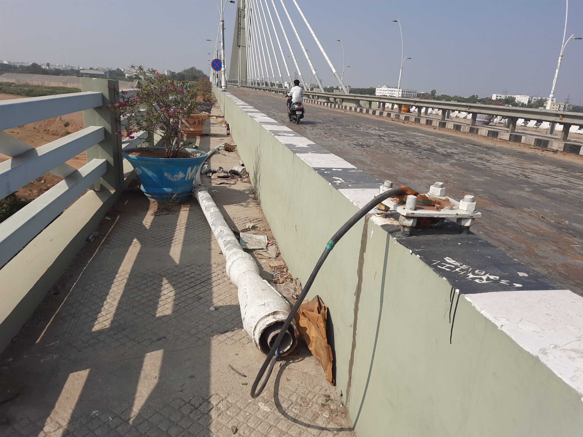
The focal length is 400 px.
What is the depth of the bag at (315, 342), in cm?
208.7
